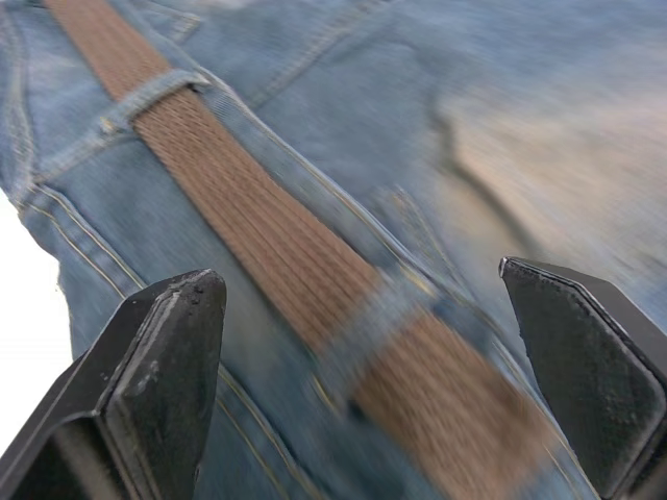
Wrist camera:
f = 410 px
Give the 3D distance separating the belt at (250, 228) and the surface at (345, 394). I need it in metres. Around 0.058 m
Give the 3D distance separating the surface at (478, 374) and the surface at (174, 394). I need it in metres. Around 0.070 m
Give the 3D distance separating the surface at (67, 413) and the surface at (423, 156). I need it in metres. Around 0.138 m
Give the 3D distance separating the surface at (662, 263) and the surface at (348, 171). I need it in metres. Around 0.111 m
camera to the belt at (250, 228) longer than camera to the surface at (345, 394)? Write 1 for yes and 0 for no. 1
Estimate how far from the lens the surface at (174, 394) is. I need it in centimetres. Around 6.7 cm
